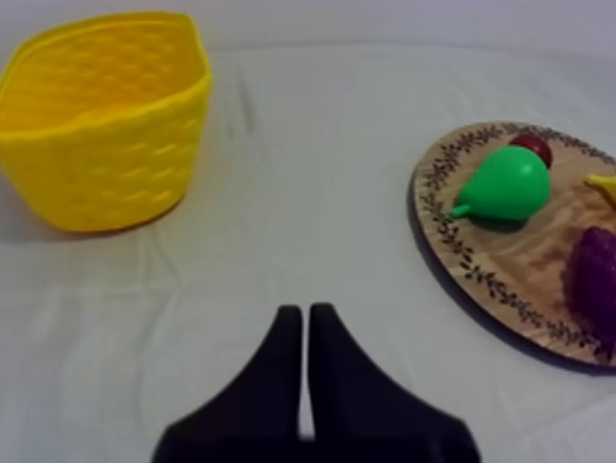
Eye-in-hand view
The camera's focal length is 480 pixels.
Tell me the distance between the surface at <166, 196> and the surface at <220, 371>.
It's about 158 mm.

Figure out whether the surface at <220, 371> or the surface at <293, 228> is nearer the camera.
The surface at <220, 371>, by the look of it.

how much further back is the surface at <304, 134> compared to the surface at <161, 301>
Just about 166 mm.

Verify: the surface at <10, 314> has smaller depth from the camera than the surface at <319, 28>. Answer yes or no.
yes

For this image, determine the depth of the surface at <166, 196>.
The camera is 383 mm from the surface at <166, 196>.

